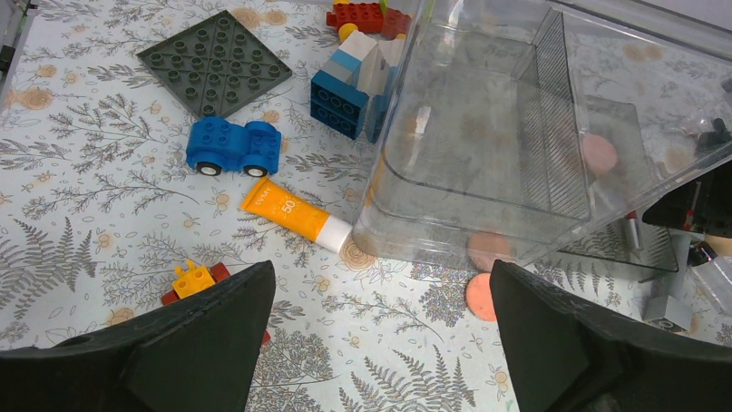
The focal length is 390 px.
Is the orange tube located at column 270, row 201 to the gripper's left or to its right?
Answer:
left
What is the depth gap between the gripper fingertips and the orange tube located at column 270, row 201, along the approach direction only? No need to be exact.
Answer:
~196 millimetres
